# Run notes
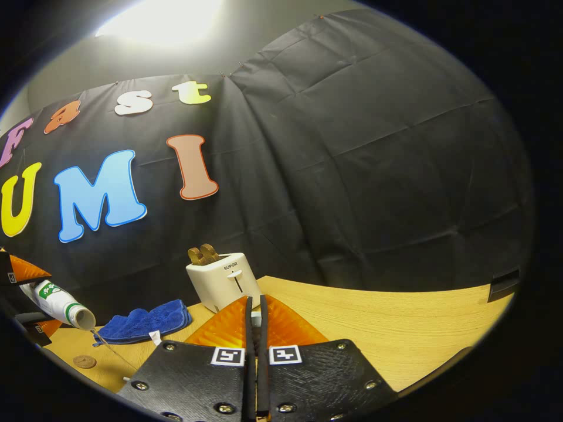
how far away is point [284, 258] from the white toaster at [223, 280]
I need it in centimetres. Measured point to point, the white toaster at [223, 280] and point [284, 258] are 28.2 centimetres apart.
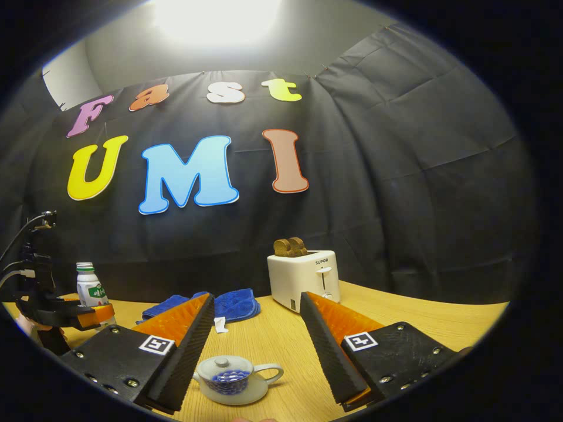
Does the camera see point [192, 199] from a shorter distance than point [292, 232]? Yes.
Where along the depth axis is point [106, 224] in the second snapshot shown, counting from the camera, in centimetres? The depth of point [106, 224] in the second snapshot shown is 33.6 centimetres.
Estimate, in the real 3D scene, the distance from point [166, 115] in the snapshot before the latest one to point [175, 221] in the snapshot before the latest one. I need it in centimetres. The real-world distance between point [166, 115] in the snapshot before the latest one and point [175, 221] in the snapshot before the latest one is approximately 46.3 centimetres.
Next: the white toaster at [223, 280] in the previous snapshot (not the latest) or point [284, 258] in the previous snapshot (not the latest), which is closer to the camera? Between the white toaster at [223, 280] in the previous snapshot (not the latest) and point [284, 258] in the previous snapshot (not the latest), the one that comes first in depth is the white toaster at [223, 280] in the previous snapshot (not the latest).
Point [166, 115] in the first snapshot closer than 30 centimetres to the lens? No.
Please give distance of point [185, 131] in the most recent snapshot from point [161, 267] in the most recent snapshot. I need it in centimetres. From point [185, 131] in the most recent snapshot to point [161, 267] in the most recent snapshot it is 46.3 centimetres.
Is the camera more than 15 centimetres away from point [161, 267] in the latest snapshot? Yes.
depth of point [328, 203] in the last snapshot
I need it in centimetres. Point [328, 203] in the last snapshot is at a depth of 57.9 centimetres.
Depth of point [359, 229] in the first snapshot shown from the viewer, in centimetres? The camera sees point [359, 229] in the first snapshot shown at a depth of 40.5 centimetres.
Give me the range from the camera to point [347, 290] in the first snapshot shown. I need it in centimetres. Point [347, 290] in the first snapshot shown sits 27.1 centimetres from the camera.
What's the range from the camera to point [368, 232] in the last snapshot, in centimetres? Point [368, 232] in the last snapshot sits 50.8 centimetres from the camera.
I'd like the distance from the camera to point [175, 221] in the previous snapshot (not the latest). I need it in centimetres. Point [175, 221] in the previous snapshot (not the latest) appears at a camera distance of 42.7 centimetres.
